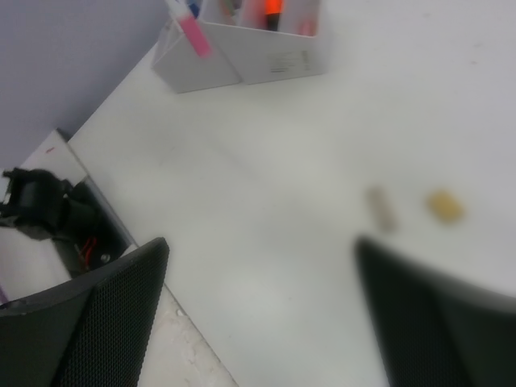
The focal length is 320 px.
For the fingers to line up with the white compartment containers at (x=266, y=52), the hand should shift 0.4 centimetres to the right.
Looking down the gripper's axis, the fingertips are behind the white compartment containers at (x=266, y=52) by 36.8 centimetres.
